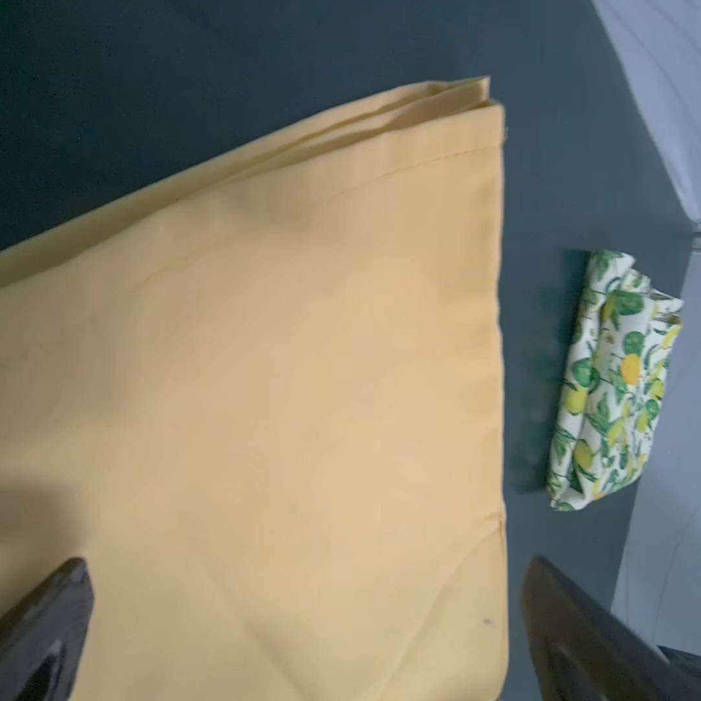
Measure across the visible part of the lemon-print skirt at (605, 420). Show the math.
Real span ≈ 16.9 cm
Opposite edges: (587, 504), (639, 273)
Apparent span = sqrt((639 - 587)^2 + (504 - 273)^2) = 237 px
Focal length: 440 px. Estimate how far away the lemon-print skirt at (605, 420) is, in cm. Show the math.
Depth = focal length * real span / apparent span = 440 * 16.9 / 237 = 31.4 cm
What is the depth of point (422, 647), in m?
0.231
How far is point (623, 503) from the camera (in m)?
0.499
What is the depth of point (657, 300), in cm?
39.6
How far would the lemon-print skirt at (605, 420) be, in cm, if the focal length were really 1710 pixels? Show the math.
Depth = focal length * real span / apparent span = 1710 * 16.9 / 237 = 121.9 cm
